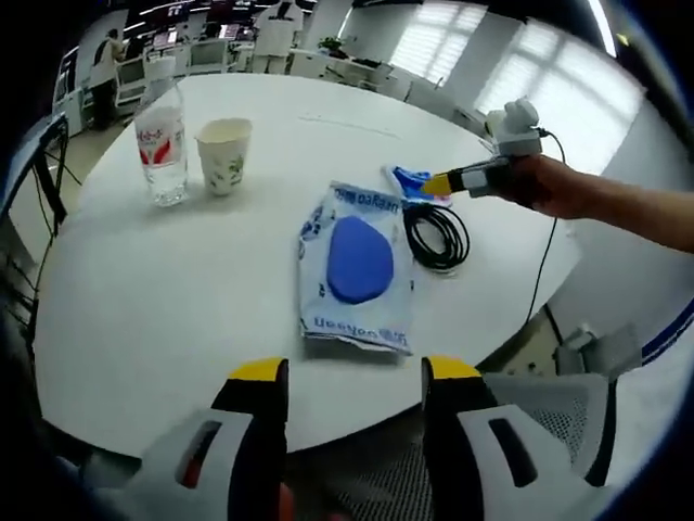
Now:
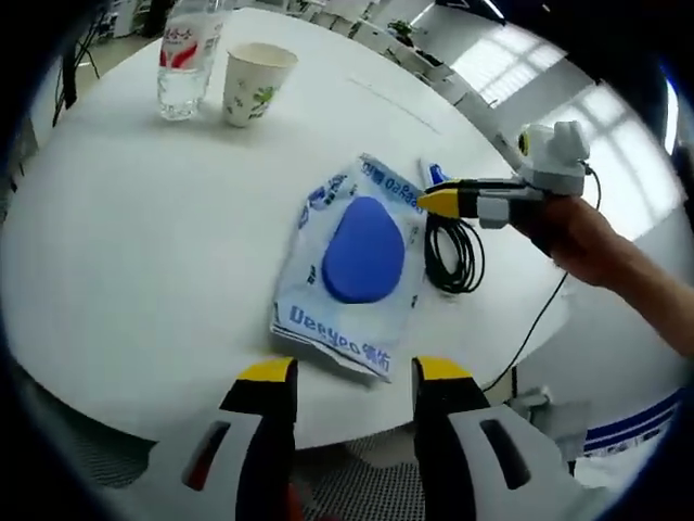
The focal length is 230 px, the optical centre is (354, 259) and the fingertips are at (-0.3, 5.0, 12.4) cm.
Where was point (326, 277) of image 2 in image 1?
[333, 288]
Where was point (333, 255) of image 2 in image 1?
[333, 270]
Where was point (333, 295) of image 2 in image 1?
[343, 300]
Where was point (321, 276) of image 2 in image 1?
[329, 289]
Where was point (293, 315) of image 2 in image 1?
[316, 322]
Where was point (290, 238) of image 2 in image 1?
[294, 269]
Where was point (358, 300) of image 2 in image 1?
[364, 298]
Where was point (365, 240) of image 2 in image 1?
[355, 250]
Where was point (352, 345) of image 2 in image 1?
[369, 332]
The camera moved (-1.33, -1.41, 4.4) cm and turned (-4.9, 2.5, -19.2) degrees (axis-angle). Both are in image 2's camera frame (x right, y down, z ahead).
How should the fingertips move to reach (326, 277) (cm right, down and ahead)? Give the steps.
Same point in image 1: (333, 288)
Lens distortion: small
Corrected for the turn = (333, 288) rotated by (4.9, -2.5, 19.2) degrees = (318, 258)
Shift in y = 258 - 277 = -19 px
Pixels from centre = 258 - 259 = -1 px
Depth = (focal length × move down - pixels from centre × move ahead) / shift = (230 × (-1.41) - (-1) × 4.4) / (-19) = (-324.3 - (-4.4)) / (-19) = -319.9 / (-19) = 16.8 cm
Right of the camera = (x - centre x) × depth / focal length = (326 - 354) × 16.8 / 230 = -2.0 cm
Down from the camera = (y - centre y) × depth / focal length = (277 - 259) × 16.8 / 230 = 1.3 cm
From the fingertips = (right, down, depth) - fingertips = (-2.0, 1.3, 16.8) - (-0.3, 5.0, 12.4) = (-1.7, -3.7, 4.4) cm
Would the fingertips close on that exact spot? no
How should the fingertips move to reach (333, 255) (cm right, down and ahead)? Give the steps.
Same point in image 1: (333, 270)
Lens distortion: small
Corrected for the turn = (333, 270) rotated by (4.9, -2.5, 19.2) degrees = (324, 241)
Shift in y = 241 - 255 = -14 px
Pixels from centre = 241 - 259 = -18 px
Depth = (focal length × move down - pixels from centre × move ahead) / shift = (230 × (-1.41) - (-18) × 4.4) / (-14) = (-324.3 - (-79.2)) / (-14) = -245.1 / (-14) = 17.5 cm
Right of the camera = (x - centre x) × depth / focal length = (333 - 354) × 17.5 / 230 = -1.6 cm
Down from the camera = (y - centre y) × depth / focal length = (255 - 259) × 17.5 / 230 = -0.3 cm
From the fingertips = (right, down, depth) - fingertips = (-1.6, -0.3, 17.5) - (-0.3, 5.0, 12.4) = (-1.3, -5.3, 5.1) cm
Would the fingertips close on that exact spot? no
